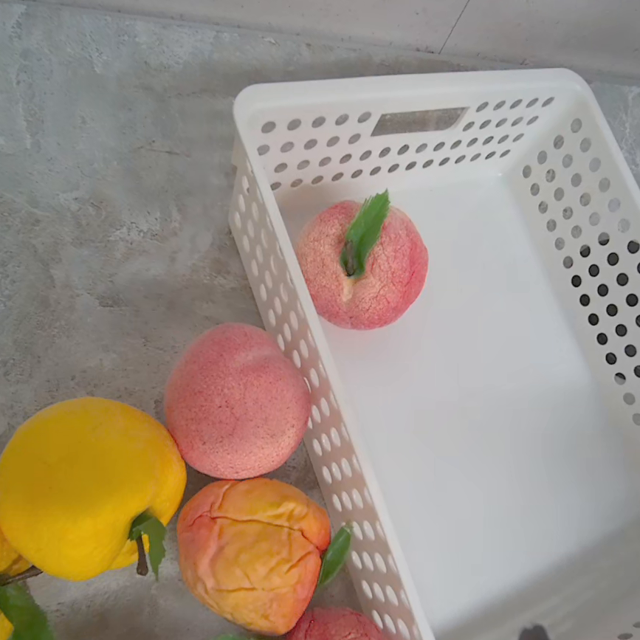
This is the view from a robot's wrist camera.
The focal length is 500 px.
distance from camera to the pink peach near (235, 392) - 20.7 centimeters
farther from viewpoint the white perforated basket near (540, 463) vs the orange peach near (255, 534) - The white perforated basket
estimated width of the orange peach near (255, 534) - 6.5 centimeters
